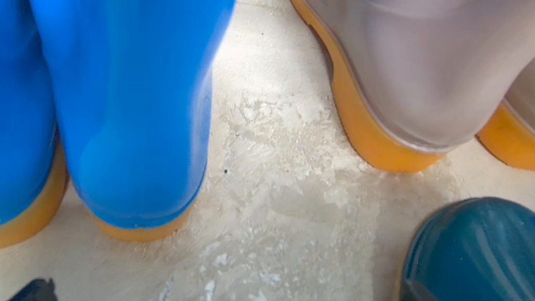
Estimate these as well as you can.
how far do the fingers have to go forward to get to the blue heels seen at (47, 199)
about 6.1 centimeters
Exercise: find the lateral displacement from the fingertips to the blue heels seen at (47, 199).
left: 8.2 centimeters
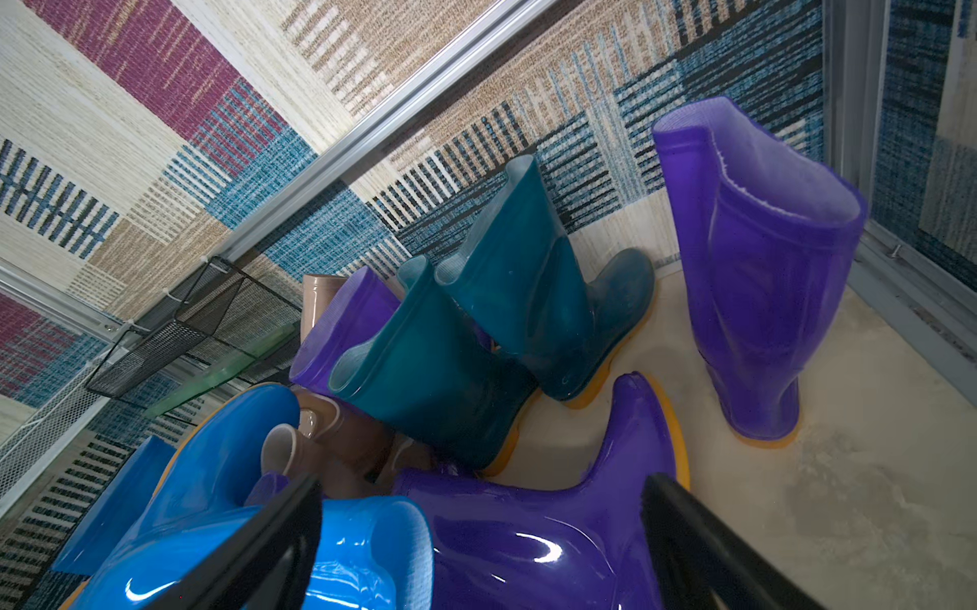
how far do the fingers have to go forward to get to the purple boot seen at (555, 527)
about 12.2 centimeters
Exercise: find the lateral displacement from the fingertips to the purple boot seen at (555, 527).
right: 6.1 centimeters
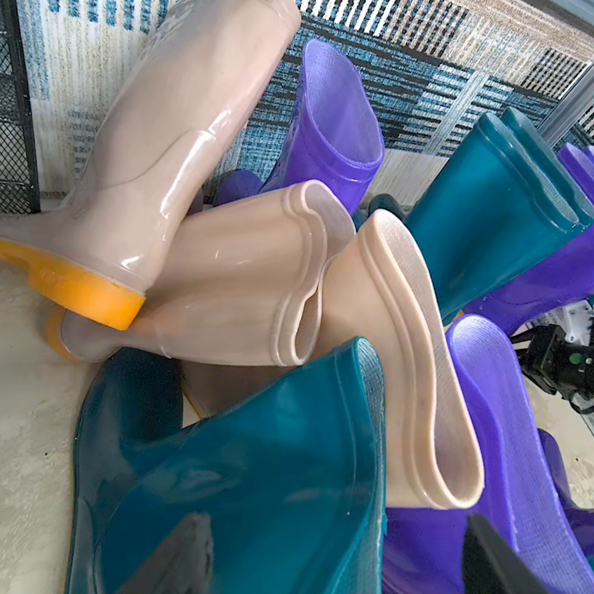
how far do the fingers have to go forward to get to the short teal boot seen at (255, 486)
about 10.1 centimeters
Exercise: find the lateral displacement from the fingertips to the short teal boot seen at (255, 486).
left: 4.7 centimeters
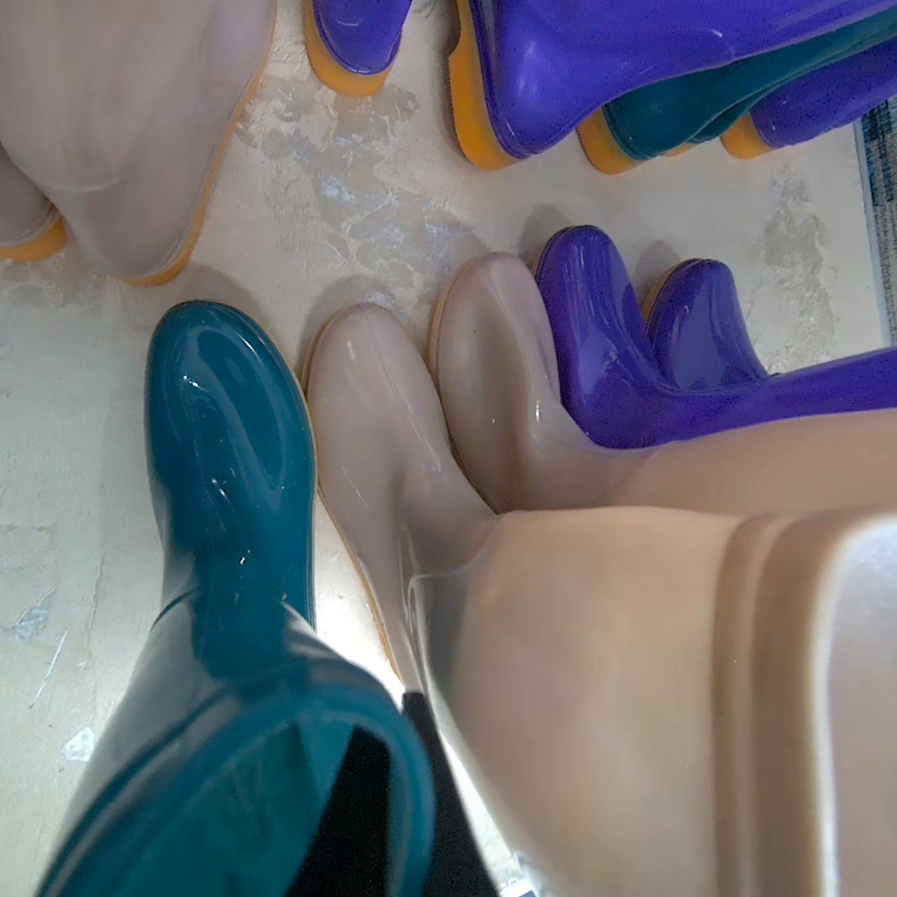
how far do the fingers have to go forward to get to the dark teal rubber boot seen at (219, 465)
about 16.1 centimeters
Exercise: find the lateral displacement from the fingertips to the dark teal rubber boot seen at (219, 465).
left: 9.3 centimeters
